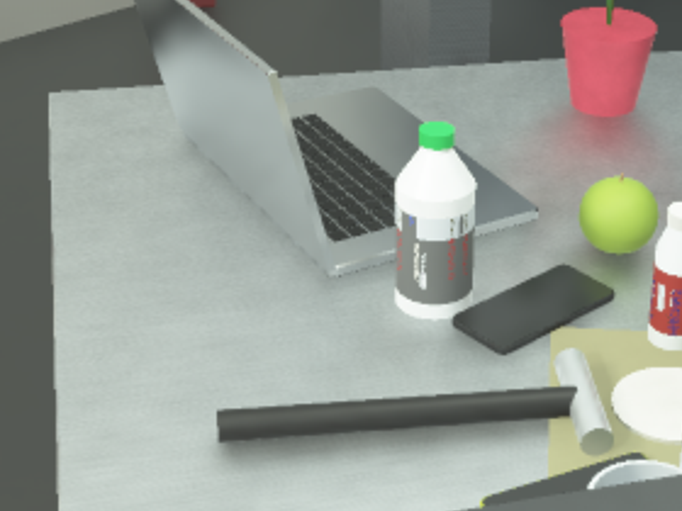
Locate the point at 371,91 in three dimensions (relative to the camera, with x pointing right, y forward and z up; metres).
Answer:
(0.034, 1.694, 0.188)

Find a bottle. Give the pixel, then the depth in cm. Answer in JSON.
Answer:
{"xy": [678, 278], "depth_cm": 120.7}

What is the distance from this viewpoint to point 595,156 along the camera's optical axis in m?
1.570

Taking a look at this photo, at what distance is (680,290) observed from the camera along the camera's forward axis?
3.978ft

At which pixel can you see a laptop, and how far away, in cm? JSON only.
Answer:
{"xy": [264, 149], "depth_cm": 135.2}

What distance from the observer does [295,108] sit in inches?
65.15

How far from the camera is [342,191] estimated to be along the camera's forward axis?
1.481 metres

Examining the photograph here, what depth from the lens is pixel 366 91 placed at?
1.694m

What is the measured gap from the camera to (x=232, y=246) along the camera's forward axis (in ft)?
4.643

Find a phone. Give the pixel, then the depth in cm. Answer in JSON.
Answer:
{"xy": [532, 310], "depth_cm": 129.1}

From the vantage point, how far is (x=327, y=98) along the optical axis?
66.02 inches

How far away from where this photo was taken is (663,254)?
47.54 inches
